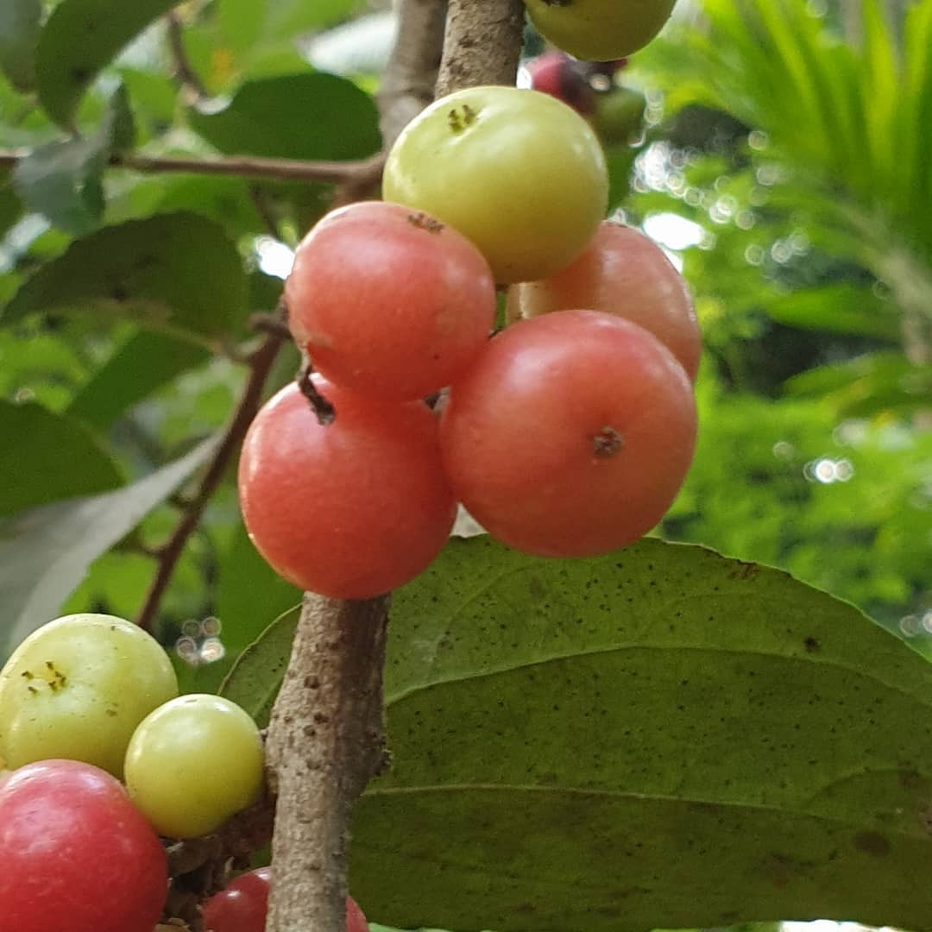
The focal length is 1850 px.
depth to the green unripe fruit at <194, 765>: 14.4 cm.
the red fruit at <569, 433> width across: 1.9 cm.
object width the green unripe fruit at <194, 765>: 1.1 cm.
